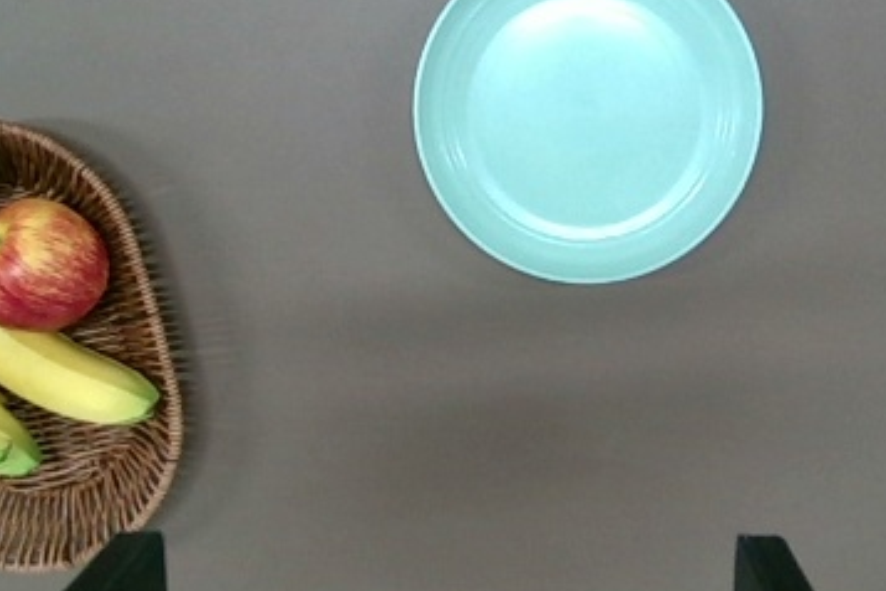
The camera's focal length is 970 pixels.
The red-yellow apple at pixel 35,266 sits, compared with the pale mint-green plate at pixel 586,95, to the left in the photo.
Looking at the image, the pale mint-green plate at pixel 586,95 is positioned relative to the red-yellow apple at pixel 35,266 in this vertical direction: up.
